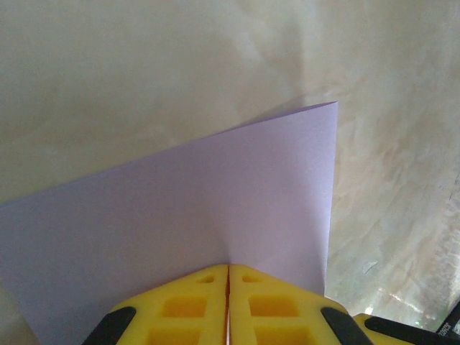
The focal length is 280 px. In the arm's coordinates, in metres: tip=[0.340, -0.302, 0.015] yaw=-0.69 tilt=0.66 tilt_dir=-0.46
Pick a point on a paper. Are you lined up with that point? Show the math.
Paper: at (241, 195)
Where the gripper would land if lowered vertically: (226, 277)
Gap right in the picture ≈ 0.005 m
Gap up in the picture ≈ 0.029 m
Picture right, in the arm's axes = (cos(yaw), sin(yaw)) = (cos(-0.69), sin(-0.69)) = (0.771, -0.637)
Picture up, in the arm's axes = (-sin(yaw), cos(yaw)) = (0.637, 0.771)
Move = gap right × picture right + gap up × picture up = 0.005 × (0.771, -0.637) + 0.029 × (0.637, 0.771) = (0.022, 0.019) m
Target = tip + move = (0.340, -0.302) + (0.022, 0.019) = (0.362, -0.283) m
Distance to move = √(0.022² + 0.019²) = 0.029 m
Lined up (within 0.02 m)? 0.029 ≥ 0.02, so no
